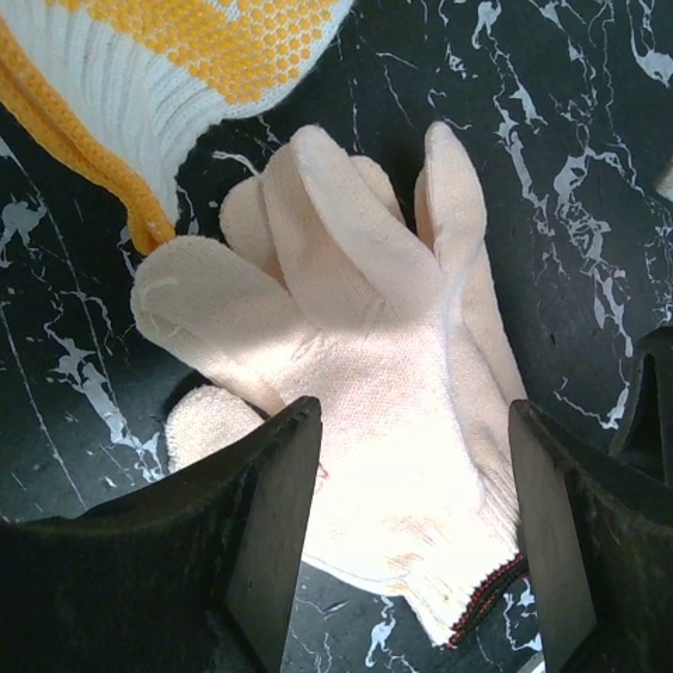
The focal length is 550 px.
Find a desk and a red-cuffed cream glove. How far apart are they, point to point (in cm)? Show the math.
Desk: at (610, 211), depth ≈ 27.1 cm
Red-cuffed cream glove: at (358, 351), depth ≈ 19.0 cm
Gap in the image plane ≈ 13.5 cm
Depth gap = 27.1 − 19.0 = 8.1 cm
Total distance = √(gap in the image plane² + depth gap²) = √(13.5² + 8.1²) = 15.7 cm
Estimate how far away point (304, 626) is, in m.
0.224
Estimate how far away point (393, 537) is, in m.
0.215
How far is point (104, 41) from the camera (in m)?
0.158
